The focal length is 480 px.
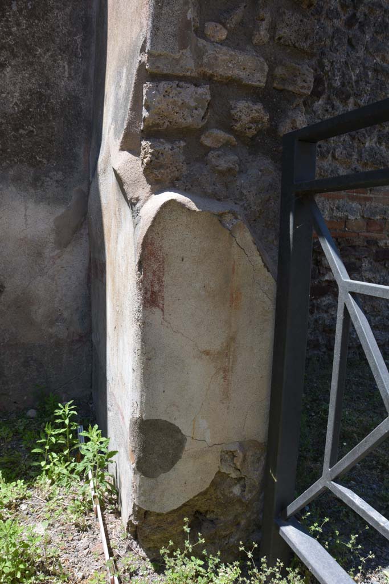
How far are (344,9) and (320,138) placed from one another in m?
2.50

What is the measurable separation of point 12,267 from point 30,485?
4.06 ft

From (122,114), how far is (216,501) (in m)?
1.62

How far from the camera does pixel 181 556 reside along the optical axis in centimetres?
178

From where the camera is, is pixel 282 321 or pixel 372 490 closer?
pixel 282 321

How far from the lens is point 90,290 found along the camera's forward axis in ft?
9.83

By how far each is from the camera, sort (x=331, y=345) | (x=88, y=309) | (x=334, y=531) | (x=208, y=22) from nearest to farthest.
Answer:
(x=208, y=22) < (x=334, y=531) < (x=88, y=309) < (x=331, y=345)

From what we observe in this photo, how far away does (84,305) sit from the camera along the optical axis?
3.01 metres

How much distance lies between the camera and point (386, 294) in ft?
4.42

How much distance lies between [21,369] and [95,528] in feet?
3.96

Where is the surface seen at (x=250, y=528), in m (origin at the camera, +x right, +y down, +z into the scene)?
(0.23, 0.99, 2.00)

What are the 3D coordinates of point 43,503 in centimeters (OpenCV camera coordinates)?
(-71, 99, 225)

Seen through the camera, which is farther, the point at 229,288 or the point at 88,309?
the point at 88,309

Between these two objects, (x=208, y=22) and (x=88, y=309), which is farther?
(x=88, y=309)

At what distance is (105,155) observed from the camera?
2.37 metres

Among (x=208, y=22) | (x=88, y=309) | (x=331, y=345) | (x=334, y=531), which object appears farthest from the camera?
(x=331, y=345)

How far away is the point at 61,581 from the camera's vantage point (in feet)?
5.89

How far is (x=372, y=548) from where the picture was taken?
1974 mm

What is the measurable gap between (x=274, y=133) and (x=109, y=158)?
2.71 ft

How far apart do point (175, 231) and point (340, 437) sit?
1.65 meters

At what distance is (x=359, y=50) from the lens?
11.8 feet

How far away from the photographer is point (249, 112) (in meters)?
1.78

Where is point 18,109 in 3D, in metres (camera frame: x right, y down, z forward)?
(-1.01, -1.05, 2.75)
